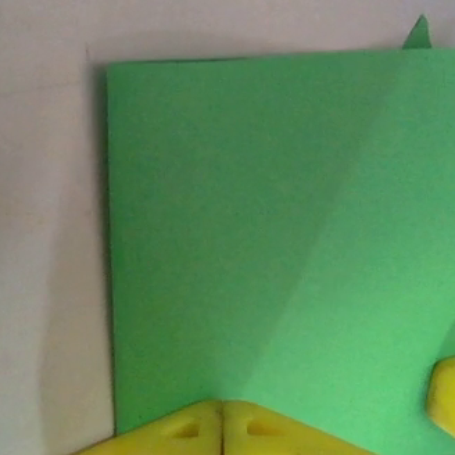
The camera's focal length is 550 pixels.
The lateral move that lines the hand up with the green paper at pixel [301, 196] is 1.2 cm to the right.
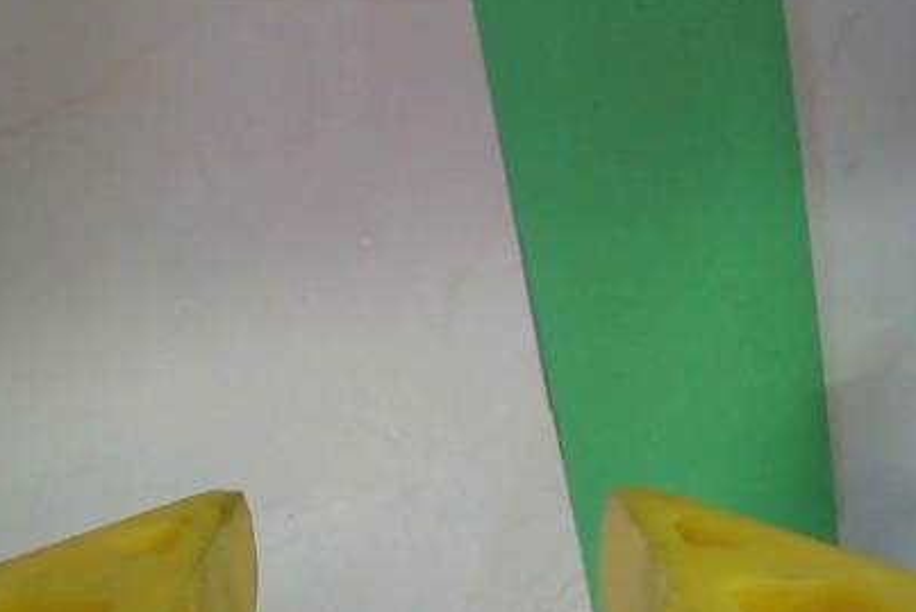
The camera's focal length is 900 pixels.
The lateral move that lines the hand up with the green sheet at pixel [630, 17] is 4.5 cm to the right.
